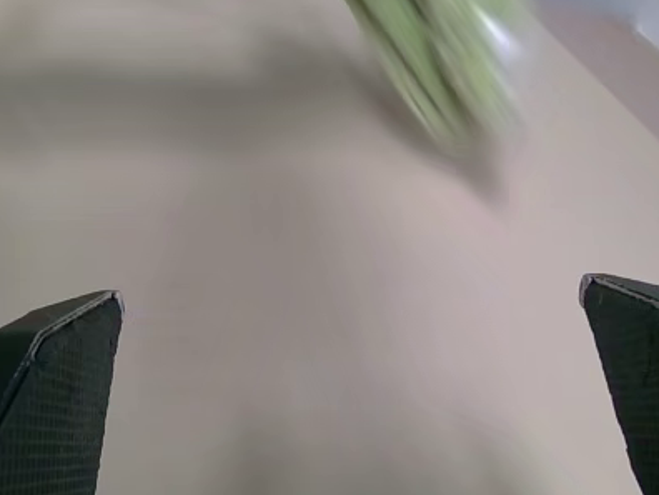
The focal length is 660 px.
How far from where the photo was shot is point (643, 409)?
8.9cm

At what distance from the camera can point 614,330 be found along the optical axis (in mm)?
97

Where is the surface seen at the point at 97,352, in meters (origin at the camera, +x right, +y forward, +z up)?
(-0.032, 0.089, -0.015)

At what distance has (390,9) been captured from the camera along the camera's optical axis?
31.4 cm

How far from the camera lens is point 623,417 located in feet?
0.309

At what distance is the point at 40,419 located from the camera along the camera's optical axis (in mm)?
69

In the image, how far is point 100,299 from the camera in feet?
0.299

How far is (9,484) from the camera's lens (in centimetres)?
6.1

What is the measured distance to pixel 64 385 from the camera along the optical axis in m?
0.076

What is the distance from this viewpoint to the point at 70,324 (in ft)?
0.262
